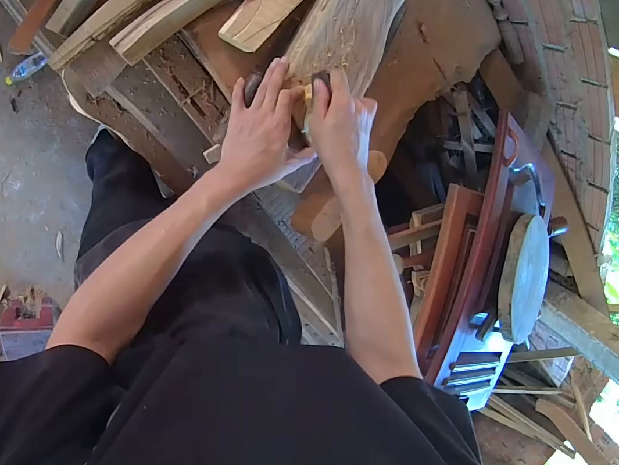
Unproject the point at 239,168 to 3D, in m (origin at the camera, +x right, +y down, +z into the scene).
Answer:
(-0.083, -0.078, 0.418)

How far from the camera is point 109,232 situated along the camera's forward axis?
46.4cm

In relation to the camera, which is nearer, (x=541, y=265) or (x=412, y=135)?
(x=541, y=265)

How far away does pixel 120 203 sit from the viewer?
1.649 feet

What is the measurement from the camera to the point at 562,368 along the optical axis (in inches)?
72.53

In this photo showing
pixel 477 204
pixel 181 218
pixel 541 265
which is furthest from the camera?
pixel 541 265

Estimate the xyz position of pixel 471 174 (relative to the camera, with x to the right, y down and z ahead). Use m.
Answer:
(0.466, -0.167, 0.934)

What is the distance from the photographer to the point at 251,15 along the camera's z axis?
1.443ft

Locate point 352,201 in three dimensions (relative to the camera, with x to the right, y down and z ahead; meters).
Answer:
(0.054, -0.039, 0.439)

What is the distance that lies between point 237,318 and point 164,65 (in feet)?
1.270

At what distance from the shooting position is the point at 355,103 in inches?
16.57

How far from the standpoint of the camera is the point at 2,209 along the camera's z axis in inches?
39.64

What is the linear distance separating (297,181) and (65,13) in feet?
1.393

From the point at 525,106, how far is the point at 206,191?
3.362ft

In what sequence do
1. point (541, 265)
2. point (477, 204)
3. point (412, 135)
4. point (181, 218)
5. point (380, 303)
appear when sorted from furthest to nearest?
point (412, 135)
point (541, 265)
point (477, 204)
point (380, 303)
point (181, 218)

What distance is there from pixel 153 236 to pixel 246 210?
39.0 cm

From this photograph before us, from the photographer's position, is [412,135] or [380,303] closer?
[380,303]

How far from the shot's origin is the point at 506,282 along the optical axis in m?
0.653

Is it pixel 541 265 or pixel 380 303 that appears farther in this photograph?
pixel 541 265

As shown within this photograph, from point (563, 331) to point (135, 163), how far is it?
5.345ft

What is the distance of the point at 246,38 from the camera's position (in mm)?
442

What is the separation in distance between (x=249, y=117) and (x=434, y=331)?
53.9 centimetres

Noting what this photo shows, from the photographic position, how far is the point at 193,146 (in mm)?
635
